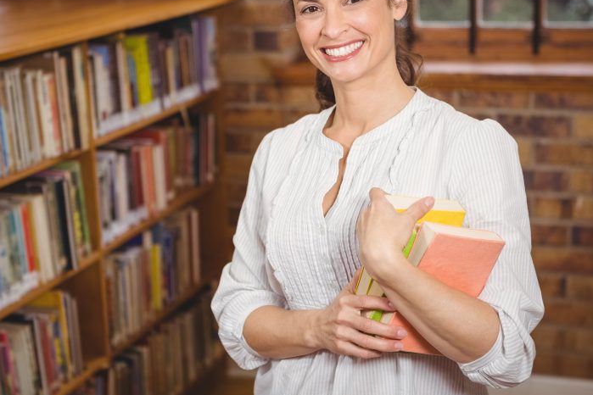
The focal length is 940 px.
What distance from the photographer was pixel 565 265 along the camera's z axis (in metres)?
3.22

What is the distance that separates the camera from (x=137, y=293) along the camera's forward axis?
2982 millimetres

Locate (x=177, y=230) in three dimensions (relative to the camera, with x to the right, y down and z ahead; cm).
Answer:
(-41, 11, 324)

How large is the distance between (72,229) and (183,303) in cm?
91

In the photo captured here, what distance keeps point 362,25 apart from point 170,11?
1.44 m

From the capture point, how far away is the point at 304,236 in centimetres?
155

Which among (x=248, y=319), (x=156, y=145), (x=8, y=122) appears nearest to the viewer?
(x=248, y=319)

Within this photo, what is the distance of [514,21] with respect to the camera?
325 centimetres

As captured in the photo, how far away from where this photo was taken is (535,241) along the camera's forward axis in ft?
10.6

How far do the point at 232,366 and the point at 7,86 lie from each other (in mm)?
1699

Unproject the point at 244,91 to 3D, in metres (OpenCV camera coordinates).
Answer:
(-0.19, -0.38, 3.40)

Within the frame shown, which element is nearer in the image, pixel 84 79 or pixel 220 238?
pixel 84 79

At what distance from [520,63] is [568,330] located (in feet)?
3.07

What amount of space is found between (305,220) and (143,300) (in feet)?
5.18

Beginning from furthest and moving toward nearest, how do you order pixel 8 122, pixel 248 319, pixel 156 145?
pixel 156 145 → pixel 8 122 → pixel 248 319

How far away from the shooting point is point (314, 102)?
10.8 ft

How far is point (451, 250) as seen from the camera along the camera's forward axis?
4.12ft

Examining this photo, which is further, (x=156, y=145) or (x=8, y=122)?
(x=156, y=145)

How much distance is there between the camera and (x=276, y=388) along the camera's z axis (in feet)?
5.33

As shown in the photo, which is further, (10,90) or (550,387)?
(550,387)

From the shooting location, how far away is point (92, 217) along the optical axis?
106 inches

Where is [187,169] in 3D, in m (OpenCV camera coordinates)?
(-0.38, -0.10, 3.23)

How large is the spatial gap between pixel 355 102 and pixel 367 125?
46mm
